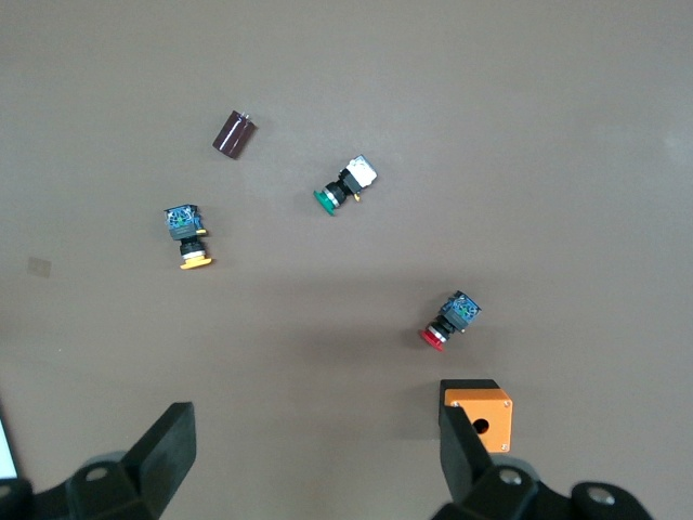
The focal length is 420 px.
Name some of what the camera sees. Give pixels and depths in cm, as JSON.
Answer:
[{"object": "yellow button", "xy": [188, 238], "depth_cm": 52.8}]

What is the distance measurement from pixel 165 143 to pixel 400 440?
0.51 meters

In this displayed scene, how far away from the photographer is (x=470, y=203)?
1.788 ft

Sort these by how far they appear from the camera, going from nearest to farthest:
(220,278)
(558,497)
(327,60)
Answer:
1. (558,497)
2. (327,60)
3. (220,278)

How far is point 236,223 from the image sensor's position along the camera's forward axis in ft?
1.80

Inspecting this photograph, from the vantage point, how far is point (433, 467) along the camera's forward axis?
600 mm

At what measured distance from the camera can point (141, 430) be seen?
0.59m

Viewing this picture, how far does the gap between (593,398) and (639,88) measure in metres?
0.42

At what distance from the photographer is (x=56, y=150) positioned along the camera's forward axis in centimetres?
53.4

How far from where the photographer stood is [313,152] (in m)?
0.54

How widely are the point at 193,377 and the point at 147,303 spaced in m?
0.12

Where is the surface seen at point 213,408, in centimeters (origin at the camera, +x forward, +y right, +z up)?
(58.6, -19.0, -20.7)

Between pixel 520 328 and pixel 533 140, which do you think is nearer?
pixel 533 140

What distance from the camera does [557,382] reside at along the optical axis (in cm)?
58.1

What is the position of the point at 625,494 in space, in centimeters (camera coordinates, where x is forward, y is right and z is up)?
(9.7, 6.4, -5.4)

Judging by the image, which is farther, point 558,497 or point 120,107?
point 120,107

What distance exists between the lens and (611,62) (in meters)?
0.52

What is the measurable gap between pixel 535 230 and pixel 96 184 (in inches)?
22.71
